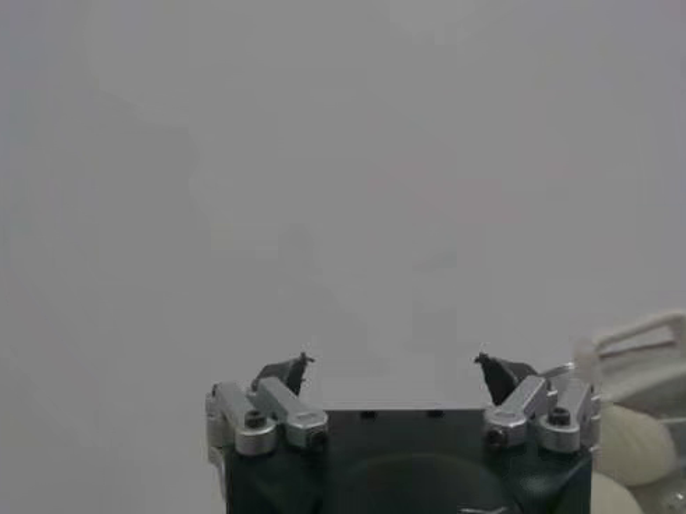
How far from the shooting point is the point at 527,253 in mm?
617

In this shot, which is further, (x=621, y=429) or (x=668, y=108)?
(x=668, y=108)

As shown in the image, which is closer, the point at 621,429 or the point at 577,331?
the point at 621,429

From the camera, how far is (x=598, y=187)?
24.18 inches

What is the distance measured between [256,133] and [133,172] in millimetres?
167

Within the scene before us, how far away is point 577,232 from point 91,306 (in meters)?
0.66

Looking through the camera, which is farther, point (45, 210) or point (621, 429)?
point (45, 210)

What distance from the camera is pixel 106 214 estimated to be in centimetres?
61.2

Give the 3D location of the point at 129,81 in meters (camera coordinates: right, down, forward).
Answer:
(-0.278, -0.229, 0.615)

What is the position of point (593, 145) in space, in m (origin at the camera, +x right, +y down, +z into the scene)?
(0.346, -0.154, 0.613)

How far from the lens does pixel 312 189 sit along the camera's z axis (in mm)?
615

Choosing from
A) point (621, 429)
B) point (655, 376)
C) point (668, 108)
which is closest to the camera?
point (621, 429)

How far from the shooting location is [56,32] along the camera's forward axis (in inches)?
24.16

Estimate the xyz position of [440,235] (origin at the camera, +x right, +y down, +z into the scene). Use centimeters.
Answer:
(13.3, -2.9, 61.6)

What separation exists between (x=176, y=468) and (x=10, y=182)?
428 mm

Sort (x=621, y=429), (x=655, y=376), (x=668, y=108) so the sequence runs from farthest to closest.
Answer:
(x=668, y=108), (x=655, y=376), (x=621, y=429)

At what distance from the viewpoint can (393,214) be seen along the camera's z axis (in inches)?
24.25

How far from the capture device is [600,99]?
0.61 metres

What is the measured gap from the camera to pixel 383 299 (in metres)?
0.62

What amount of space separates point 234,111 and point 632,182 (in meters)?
0.55

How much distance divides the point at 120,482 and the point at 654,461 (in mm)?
617

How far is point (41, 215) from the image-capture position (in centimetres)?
61.1

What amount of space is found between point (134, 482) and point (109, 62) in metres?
0.55
